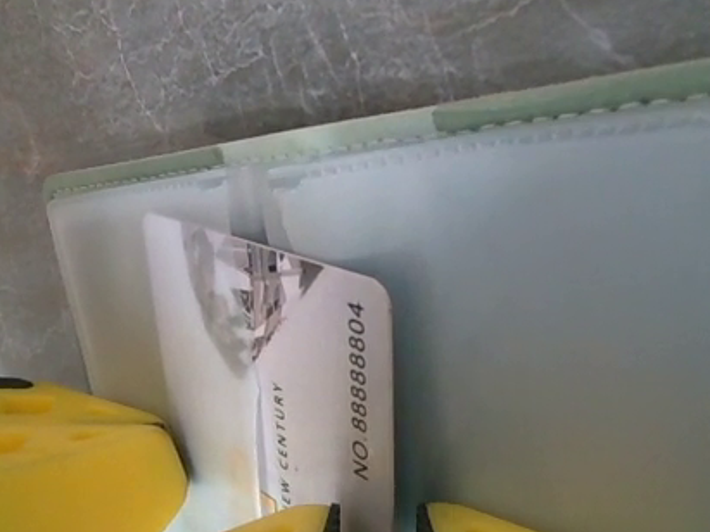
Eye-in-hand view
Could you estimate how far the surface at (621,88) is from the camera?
6.6 cm
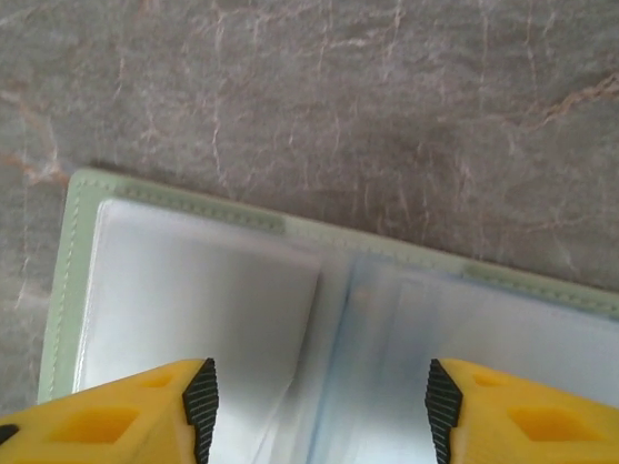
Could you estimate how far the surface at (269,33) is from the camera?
10.2 cm
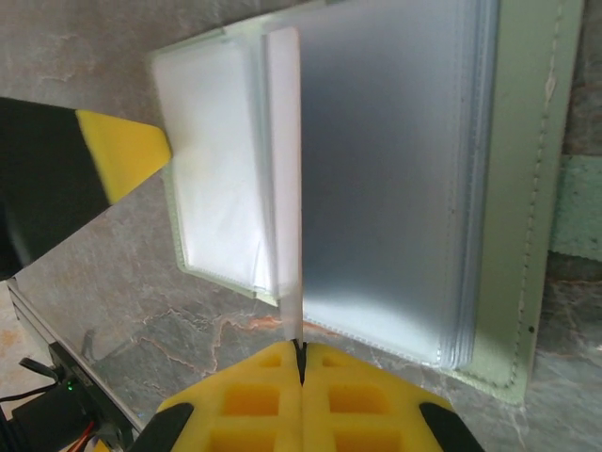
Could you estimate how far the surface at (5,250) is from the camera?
12.1 cm
